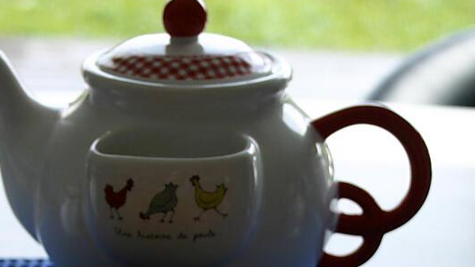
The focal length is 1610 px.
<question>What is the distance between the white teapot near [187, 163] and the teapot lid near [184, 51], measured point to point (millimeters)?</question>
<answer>Just about 70 mm.</answer>
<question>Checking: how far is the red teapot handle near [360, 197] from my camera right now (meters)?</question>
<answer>Roughly 0.838 m.</answer>
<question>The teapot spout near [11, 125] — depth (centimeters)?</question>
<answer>Approximately 82.5 cm.</answer>
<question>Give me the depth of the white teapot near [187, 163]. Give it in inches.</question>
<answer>The white teapot near [187, 163] sits about 30.0 in away.</answer>
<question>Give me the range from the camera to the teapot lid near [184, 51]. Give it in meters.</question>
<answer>Maybe 0.799 m.</answer>
